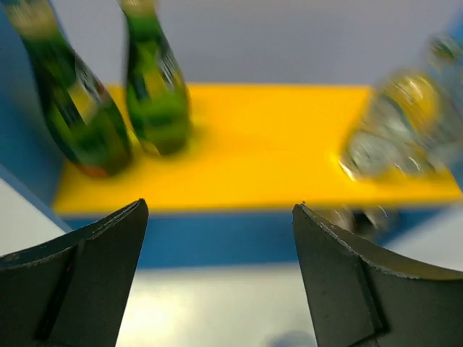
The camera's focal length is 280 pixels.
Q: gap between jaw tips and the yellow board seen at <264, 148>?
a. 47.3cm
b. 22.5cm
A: b.
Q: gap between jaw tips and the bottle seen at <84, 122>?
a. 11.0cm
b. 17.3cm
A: b.
